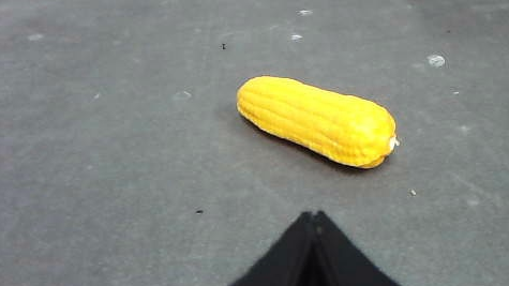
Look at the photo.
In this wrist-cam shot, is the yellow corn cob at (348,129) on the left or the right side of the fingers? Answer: right
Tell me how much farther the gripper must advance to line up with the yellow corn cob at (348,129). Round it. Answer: about 0.18 meters
